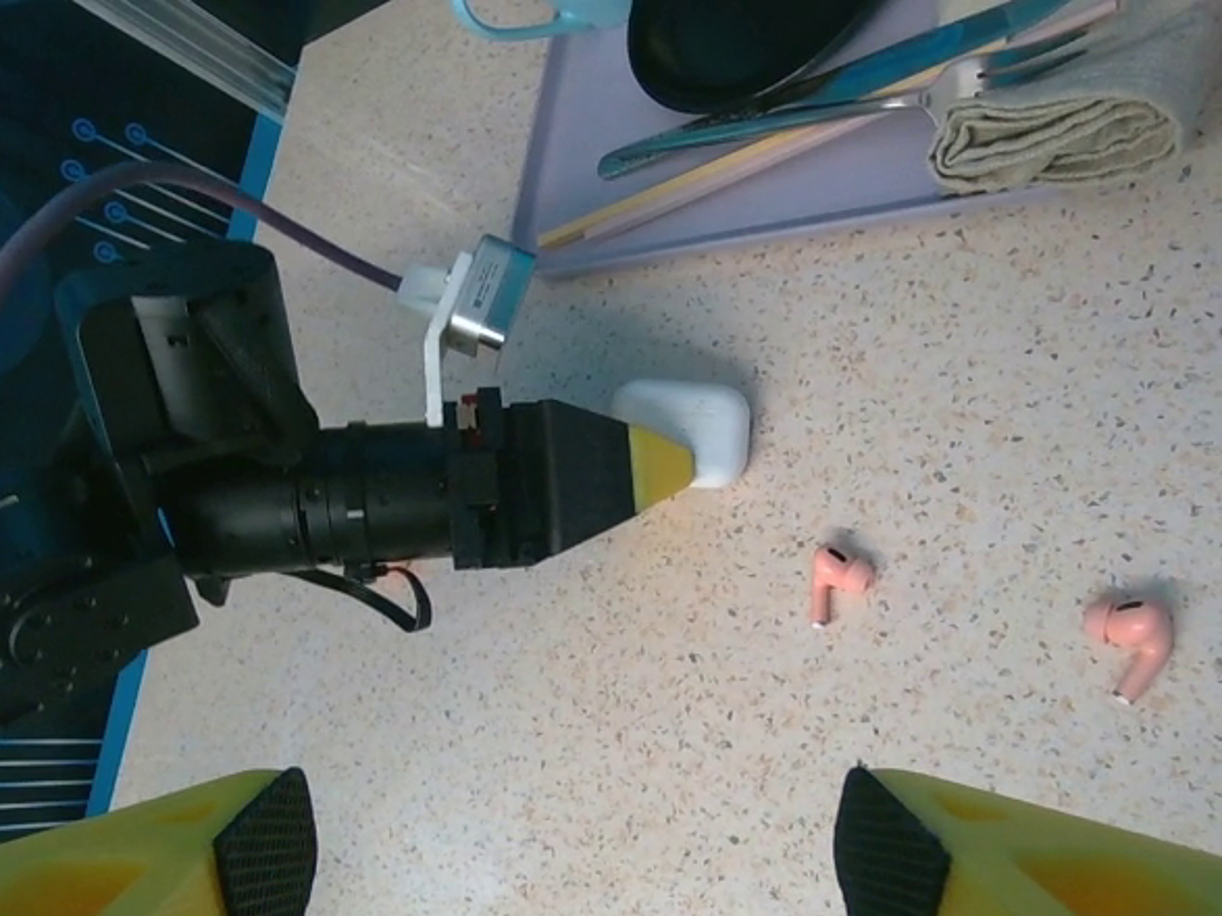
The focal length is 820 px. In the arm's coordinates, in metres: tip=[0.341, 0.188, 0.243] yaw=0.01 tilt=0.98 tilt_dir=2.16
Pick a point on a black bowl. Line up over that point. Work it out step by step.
Black bowl: at (746, 51)
Where the gripper would land: (1024, 778)
Offset right in the image: about -0.061 m
Offset up in the image: about 0.325 m
Image right, in the arm's axes = (cos(yaw), sin(yaw)) = (cos(0.01), sin(0.01)) = (1.000, 0.010)
Image up, in the arm's axes = (-sin(yaw), cos(yaw)) = (-0.010, 1.000)
Move = offset right * image right + offset up * image up = -0.061 * (1.000, 0.010) + 0.325 * (-0.010, 1.000) = (-0.064, 0.324) m
Goal = tip + move = (0.341, 0.188) + (-0.064, 0.324) = (0.277, 0.512) m
Distance to move = sqrt((-0.064)^2 + 0.324^2) = 0.330 m
Already lined up (within 0.02 m)? 0.330 >= 0.02, so no
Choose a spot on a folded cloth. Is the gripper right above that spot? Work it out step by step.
Folded cloth: at (1058, 134)
Where the gripper would land: (1024, 778)
Offset right in the image: about 0.050 m
Offset up in the image: about 0.196 m
Image right, in the arm's axes = (cos(yaw), sin(yaw)) = (cos(0.01), sin(0.01)) = (1.000, 0.010)
Image up, in the arm's axes = (-sin(yaw), cos(yaw)) = (-0.010, 1.000)
Move = offset right * image right + offset up * image up = 0.050 * (1.000, 0.010) + 0.196 * (-0.010, 1.000) = (0.048, 0.197) m
Goal = tip + move = (0.341, 0.188) + (0.048, 0.197) = (0.389, 0.385) m
Distance to move = sqrt(0.048^2 + 0.197^2) = 0.203 m
Lined up (within 0.02 m)? 0.203 >= 0.02, so no
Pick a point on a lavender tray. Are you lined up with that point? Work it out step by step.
Lavender tray: at (590, 105)
Where the gripper would land: (1024, 778)
Offset right in the image: about -0.160 m
Offset up in the image: about 0.361 m
Image right, in the arm's axes = (cos(yaw), sin(yaw)) = (cos(0.01), sin(0.01)) = (1.000, 0.010)
Image up, in the arm's axes = (-sin(yaw), cos(yaw)) = (-0.010, 1.000)
Move = offset right * image right + offset up * image up = -0.160 * (1.000, 0.010) + 0.361 * (-0.010, 1.000) = (-0.164, 0.359) m
Goal = tip + move = (0.341, 0.188) + (-0.164, 0.359) = (0.177, 0.547) m
Distance to move = sqrt((-0.164)^2 + 0.359^2) = 0.395 m
Lined up (within 0.02 m)? 0.395 >= 0.02, so no
